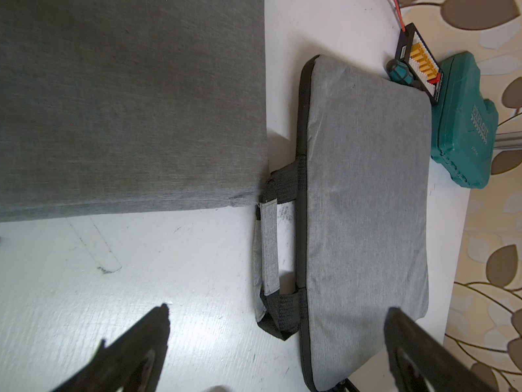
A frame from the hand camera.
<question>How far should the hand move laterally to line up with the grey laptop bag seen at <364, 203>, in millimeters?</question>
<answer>Right 119 millimeters</answer>
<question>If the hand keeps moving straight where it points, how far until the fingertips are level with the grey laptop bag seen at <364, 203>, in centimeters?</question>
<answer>Around 19.7 centimeters</answer>
